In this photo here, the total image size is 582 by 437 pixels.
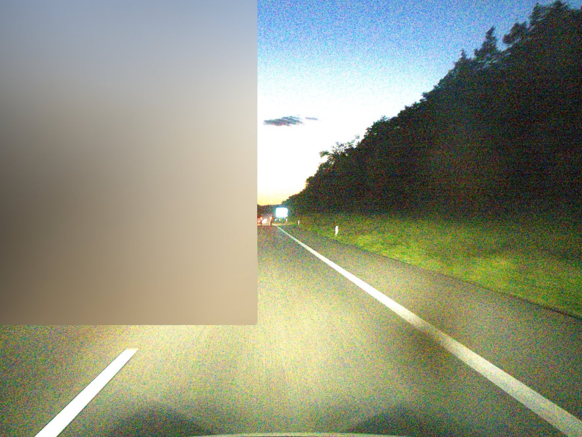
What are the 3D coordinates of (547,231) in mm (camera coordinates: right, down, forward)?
(9050, 415, 20931)

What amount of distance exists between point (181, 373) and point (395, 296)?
713 cm

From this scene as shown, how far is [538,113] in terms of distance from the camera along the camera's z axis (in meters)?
48.5

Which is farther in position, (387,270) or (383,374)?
(387,270)

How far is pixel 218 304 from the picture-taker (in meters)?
10.4

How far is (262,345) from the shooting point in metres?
7.15

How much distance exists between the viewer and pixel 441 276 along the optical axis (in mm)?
16847

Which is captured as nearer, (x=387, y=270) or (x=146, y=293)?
(x=146, y=293)

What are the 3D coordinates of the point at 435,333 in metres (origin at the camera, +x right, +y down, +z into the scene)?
(2.00, 1.52, 8.20)

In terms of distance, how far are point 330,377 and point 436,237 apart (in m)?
25.8

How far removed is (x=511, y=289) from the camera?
44.9 ft

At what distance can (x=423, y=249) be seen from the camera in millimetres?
24635

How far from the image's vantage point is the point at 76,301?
34.0 ft

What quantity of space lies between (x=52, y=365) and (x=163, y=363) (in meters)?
1.14

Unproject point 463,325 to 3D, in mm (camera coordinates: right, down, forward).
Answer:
(2584, 1532, 8907)

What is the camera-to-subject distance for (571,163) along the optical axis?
22935 millimetres

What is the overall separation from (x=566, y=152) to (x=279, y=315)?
59.5 ft

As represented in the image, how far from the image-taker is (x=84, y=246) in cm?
2032

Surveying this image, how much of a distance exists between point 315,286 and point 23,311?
648cm

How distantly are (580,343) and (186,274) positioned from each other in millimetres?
10097

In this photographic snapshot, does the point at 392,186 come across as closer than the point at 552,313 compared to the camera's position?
No

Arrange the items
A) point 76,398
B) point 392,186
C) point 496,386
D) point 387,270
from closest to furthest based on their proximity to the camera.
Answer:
point 76,398
point 496,386
point 387,270
point 392,186

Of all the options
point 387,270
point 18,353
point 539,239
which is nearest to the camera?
point 18,353
